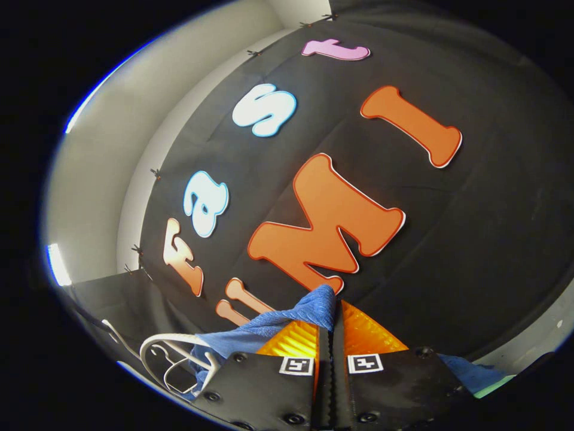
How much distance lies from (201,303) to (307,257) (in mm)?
517

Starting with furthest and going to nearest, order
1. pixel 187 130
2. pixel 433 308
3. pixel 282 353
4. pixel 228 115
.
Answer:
1. pixel 187 130
2. pixel 228 115
3. pixel 433 308
4. pixel 282 353

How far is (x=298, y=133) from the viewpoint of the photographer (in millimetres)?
492

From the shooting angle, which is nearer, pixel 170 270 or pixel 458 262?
pixel 458 262

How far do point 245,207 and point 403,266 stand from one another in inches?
18.48

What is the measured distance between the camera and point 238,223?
564 millimetres

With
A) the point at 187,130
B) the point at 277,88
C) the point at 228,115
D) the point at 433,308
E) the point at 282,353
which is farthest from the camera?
the point at 187,130

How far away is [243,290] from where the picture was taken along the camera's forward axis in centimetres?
56.5

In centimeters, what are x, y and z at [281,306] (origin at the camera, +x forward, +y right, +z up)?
(52.2, -2.9, -30.8)

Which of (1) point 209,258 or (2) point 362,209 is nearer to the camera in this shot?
(2) point 362,209

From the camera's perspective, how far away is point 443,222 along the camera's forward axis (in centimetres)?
35.5

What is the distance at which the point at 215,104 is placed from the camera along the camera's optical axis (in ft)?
2.098

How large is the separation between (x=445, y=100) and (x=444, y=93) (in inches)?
1.73

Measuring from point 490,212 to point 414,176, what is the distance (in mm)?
261

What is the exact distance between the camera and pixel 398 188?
397 millimetres

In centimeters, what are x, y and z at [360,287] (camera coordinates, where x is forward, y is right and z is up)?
(44.2, 18.3, -21.3)

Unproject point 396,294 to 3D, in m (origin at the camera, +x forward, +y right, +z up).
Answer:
(0.410, 0.279, -0.242)

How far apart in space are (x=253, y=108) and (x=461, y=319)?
42.36 inches

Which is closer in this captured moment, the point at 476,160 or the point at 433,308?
the point at 476,160

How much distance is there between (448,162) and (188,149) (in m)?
0.898

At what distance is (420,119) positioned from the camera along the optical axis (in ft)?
1.176

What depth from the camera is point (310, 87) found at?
1.572 ft

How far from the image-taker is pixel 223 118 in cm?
61.0
